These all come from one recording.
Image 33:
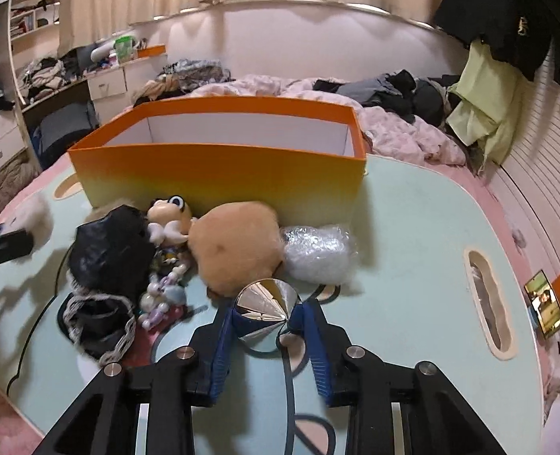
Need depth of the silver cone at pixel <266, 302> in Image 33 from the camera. Approximately 10.5 cm.
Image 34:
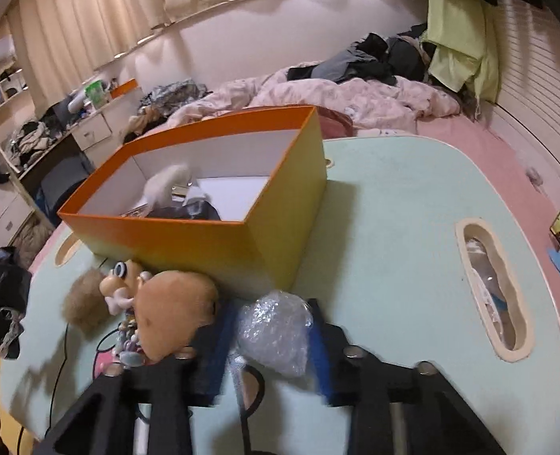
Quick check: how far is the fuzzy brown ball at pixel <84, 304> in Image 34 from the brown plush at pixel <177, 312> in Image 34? Approximately 9.4 cm.
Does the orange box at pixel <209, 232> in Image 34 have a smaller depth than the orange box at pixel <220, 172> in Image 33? Yes.
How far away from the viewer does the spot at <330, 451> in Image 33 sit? Approximately 7.1 cm.
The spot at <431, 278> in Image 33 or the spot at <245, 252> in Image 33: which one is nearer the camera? The spot at <245, 252> in Image 33.
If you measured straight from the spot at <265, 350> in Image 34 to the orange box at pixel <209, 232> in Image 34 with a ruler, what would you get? Approximately 5.4 cm.
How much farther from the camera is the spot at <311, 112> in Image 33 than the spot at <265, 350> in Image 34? 11.5 cm.
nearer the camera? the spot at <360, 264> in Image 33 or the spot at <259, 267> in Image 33 The spot at <259, 267> in Image 33.
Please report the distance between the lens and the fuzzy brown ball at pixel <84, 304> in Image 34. Approximately 13.0 cm.
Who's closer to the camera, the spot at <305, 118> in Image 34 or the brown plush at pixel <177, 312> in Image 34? The brown plush at pixel <177, 312> in Image 34.
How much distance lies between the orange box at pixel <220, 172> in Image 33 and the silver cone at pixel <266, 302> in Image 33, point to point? Approximately 7.3 cm.
